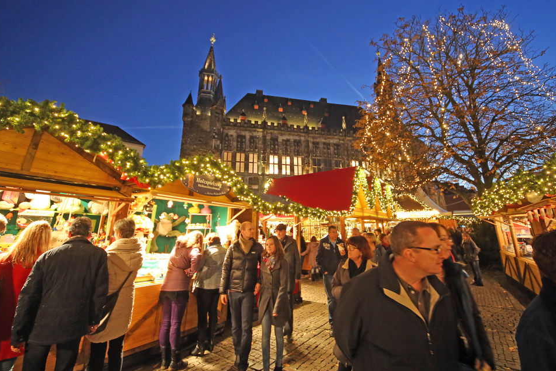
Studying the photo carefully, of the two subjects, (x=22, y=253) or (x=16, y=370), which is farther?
(x=16, y=370)

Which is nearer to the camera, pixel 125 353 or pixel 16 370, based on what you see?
pixel 16 370

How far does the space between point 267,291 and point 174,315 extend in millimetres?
1379

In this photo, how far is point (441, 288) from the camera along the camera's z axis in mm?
1379

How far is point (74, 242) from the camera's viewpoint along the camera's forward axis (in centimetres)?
223

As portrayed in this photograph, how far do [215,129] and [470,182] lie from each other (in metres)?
24.8

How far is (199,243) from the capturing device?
12.9 feet

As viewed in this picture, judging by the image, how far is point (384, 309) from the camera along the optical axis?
1.26 m

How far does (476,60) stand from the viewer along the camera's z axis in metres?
10.5

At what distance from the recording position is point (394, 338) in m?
1.21

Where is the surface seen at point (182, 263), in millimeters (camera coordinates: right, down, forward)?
(-1379, 1120, 3663)

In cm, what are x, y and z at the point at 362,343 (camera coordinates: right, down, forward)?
(45, 83, 134)

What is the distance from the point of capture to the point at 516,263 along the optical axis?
7.26 meters

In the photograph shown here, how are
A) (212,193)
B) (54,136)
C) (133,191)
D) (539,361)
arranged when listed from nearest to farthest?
(539,361), (54,136), (133,191), (212,193)

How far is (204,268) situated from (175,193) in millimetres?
1554

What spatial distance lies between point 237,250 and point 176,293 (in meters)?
1.07

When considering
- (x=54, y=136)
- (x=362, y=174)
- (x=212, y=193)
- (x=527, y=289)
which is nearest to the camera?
(x=54, y=136)

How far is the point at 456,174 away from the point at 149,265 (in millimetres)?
13072

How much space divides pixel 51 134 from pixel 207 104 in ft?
92.4

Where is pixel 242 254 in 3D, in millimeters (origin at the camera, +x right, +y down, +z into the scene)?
(-476, 924, 3419)

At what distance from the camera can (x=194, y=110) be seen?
28.8 meters

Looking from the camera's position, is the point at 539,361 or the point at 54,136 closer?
the point at 539,361

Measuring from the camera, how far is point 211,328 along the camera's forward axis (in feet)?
12.9
